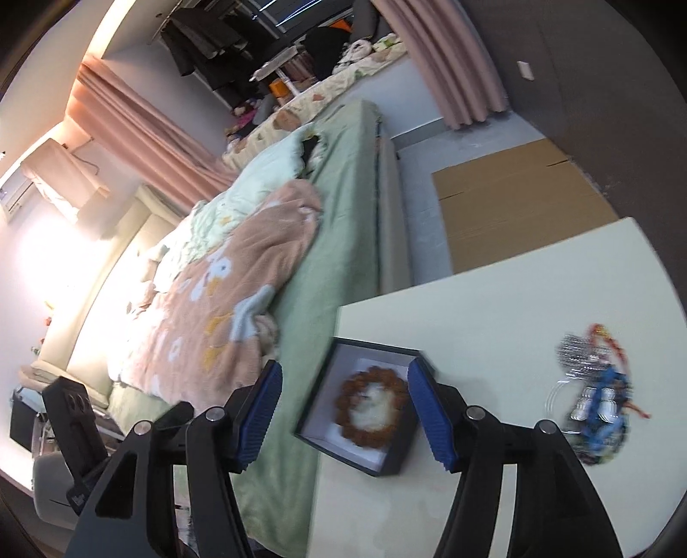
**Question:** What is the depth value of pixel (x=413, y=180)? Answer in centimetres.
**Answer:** 127.6

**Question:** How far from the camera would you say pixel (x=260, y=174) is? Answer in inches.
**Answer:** 32.2

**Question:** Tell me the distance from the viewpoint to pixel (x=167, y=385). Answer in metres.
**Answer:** 0.478

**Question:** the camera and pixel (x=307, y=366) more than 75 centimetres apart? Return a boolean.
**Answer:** false

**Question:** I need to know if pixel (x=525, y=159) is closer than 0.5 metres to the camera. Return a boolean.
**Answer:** false

